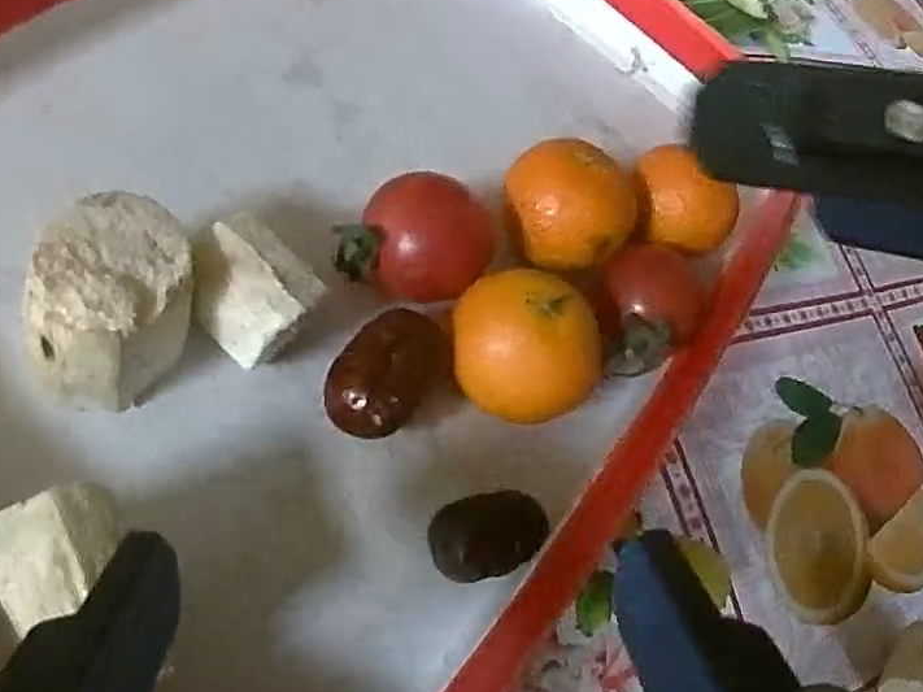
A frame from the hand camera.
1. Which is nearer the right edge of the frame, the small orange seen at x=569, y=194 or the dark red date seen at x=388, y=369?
the small orange
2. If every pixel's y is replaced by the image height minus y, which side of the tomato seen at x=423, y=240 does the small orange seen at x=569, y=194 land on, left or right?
right
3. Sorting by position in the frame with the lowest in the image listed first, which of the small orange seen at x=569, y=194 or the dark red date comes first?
the dark red date
